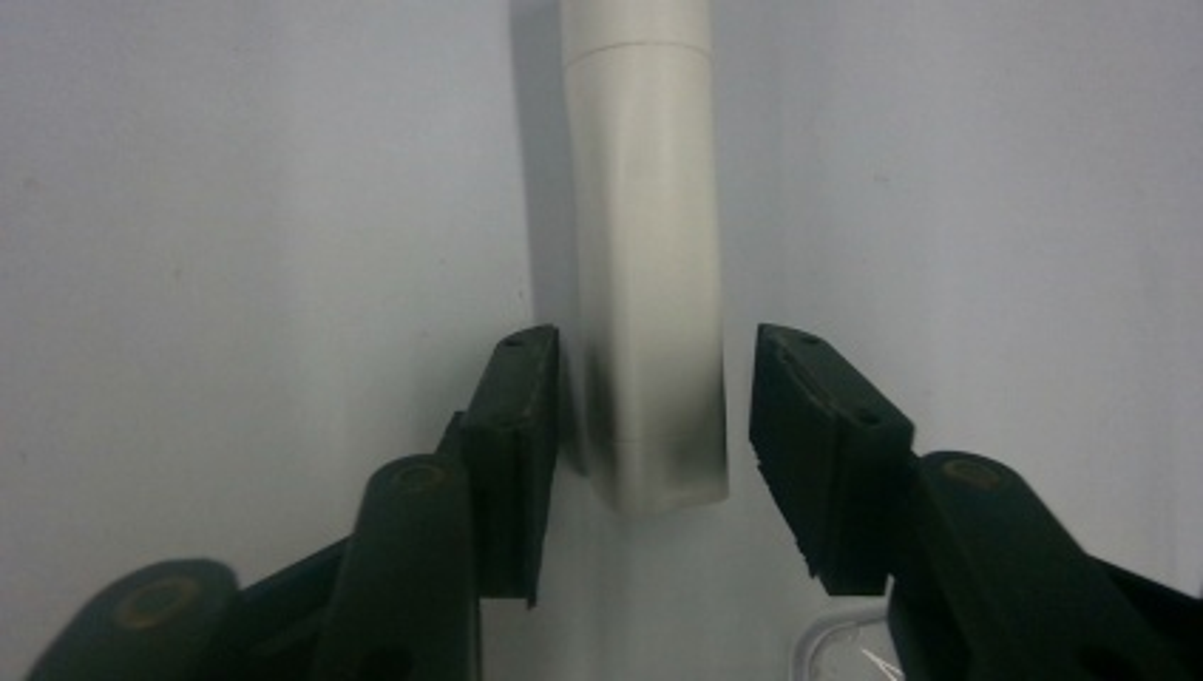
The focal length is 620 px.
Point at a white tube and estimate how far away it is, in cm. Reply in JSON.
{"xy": [636, 41], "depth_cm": 8.7}
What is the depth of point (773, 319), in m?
0.12
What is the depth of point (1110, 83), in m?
0.14
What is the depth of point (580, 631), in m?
0.11
